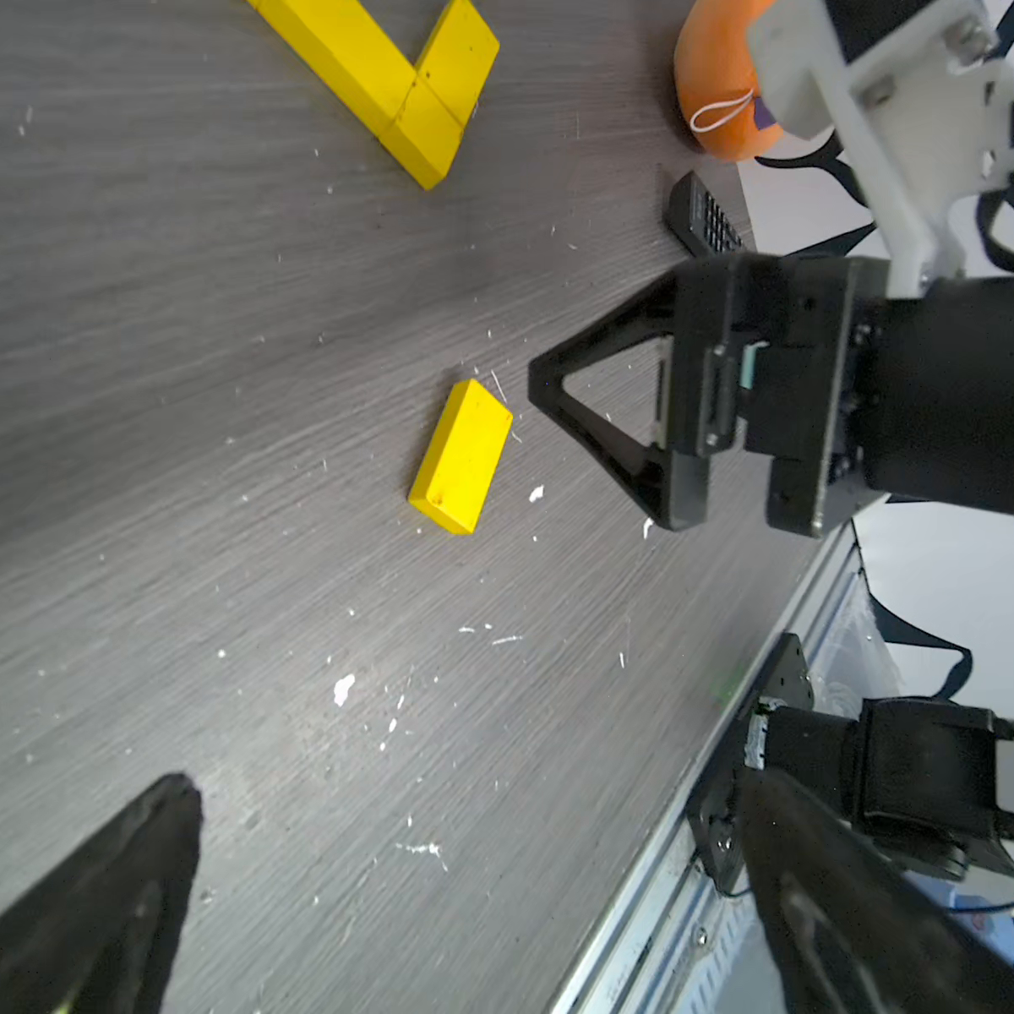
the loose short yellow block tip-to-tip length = 6 centimetres
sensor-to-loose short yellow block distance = 25 centimetres
